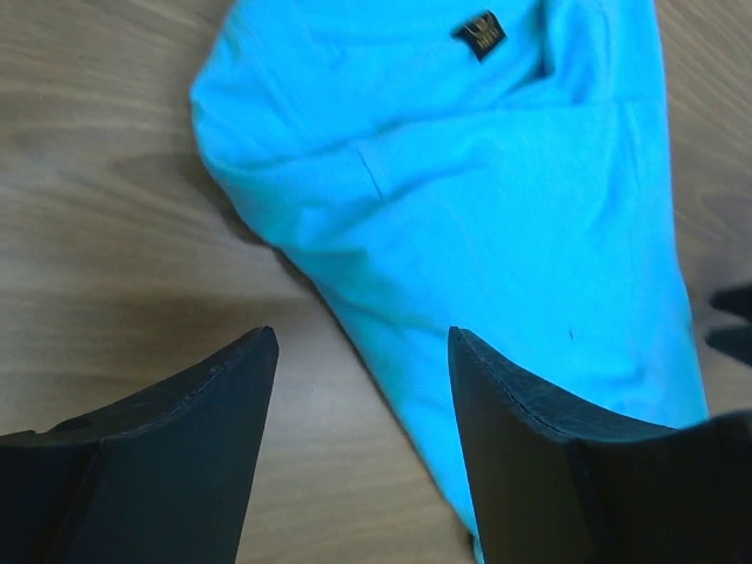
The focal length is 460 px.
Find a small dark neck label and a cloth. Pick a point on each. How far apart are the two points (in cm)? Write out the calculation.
Small dark neck label: pixel (482, 34), depth ≈ 18.7 cm
Cloth: pixel (444, 188), depth ≈ 18.3 cm
Offset across the image ≈ 6.7 cm
Depth offset = 18.7 - 18.3 = 0.4 cm
Total distance = sqrt(offset across the image^2 + depth offset^2) = sqrt(6.7^2 + 0.4^2) = 6.7 cm
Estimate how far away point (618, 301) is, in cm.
25.4
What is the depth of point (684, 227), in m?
0.307
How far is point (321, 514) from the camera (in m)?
0.192
